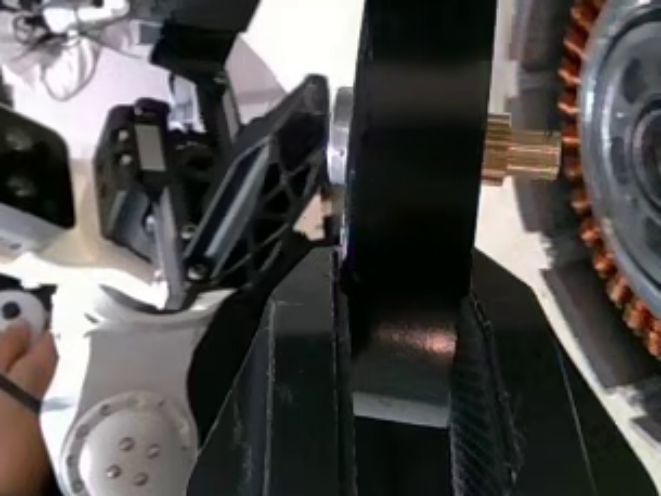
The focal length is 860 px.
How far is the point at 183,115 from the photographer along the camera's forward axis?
0.274 metres

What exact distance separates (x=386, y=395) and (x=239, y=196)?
0.120 m

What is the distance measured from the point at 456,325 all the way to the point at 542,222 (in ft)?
0.364

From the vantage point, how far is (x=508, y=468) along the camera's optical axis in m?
0.070

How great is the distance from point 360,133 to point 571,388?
0.031 meters

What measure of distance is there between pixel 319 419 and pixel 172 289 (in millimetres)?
168

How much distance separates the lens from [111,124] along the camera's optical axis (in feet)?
0.855

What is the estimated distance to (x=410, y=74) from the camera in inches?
3.40

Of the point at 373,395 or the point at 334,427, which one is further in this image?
the point at 373,395

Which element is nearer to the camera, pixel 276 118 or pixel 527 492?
pixel 527 492

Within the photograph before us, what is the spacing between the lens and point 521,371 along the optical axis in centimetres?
7.8

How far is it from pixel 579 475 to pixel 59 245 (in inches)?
8.25

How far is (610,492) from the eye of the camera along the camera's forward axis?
7.0 cm

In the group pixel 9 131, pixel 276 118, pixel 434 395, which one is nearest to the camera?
pixel 434 395

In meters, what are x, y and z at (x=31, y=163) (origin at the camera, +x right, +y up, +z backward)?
(-0.089, 0.025, -0.253)

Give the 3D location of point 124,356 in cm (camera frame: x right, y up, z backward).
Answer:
(-7.0, -3.7, -29.9)

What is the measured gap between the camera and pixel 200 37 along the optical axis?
0.891ft

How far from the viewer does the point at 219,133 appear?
265 mm

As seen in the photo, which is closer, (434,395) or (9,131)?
(434,395)

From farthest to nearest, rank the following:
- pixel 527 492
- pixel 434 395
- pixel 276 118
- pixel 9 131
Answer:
1. pixel 9 131
2. pixel 276 118
3. pixel 434 395
4. pixel 527 492

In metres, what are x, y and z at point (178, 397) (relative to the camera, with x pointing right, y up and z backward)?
(-0.053, -0.051, -0.306)

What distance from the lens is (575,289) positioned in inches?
7.49

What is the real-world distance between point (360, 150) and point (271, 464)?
0.109 ft
